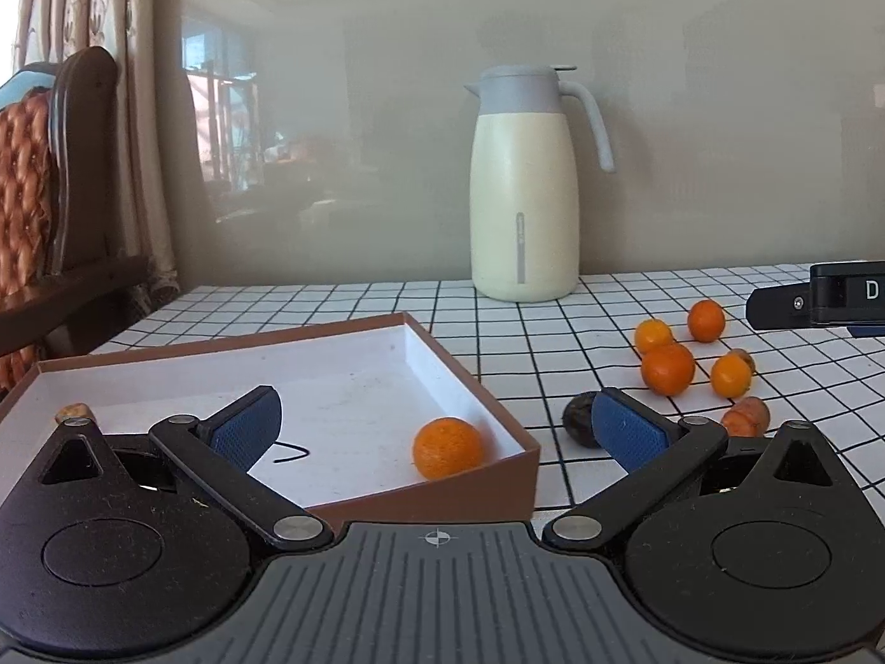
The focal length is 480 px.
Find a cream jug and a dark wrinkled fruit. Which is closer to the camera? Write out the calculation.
Cream jug: pixel (525, 193), depth ≈ 50.1 cm
Dark wrinkled fruit: pixel (578, 426), depth ≈ 26.5 cm
Depths: 26.5 < 50.1
Closer to the camera: dark wrinkled fruit
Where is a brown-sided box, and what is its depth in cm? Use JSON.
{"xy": [359, 386], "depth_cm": 35.7}
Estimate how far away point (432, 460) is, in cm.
23.2
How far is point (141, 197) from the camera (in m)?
0.62
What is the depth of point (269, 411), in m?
0.12
